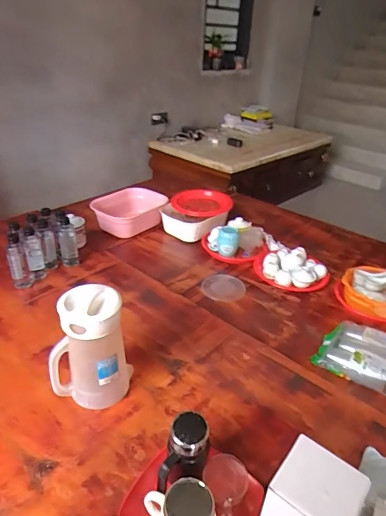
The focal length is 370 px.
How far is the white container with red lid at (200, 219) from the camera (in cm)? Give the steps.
Opposite edges: (160, 210), (230, 210)
True span ≈ 29.8 cm
Span in the image = 230 - 160 = 70 px
Depth = focal length · true span / span in the image = 370 · 29.8 / 70 = 157.5 cm
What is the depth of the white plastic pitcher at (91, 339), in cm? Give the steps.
Opposite edges: (78, 286), (99, 410)
True span ≈ 26.9 cm
Span in the image = √((99 - 78)² + (410 - 286)²) = 126 px
Depth = focal length · true span / span in the image = 370 · 26.9 / 126 = 79.0 cm
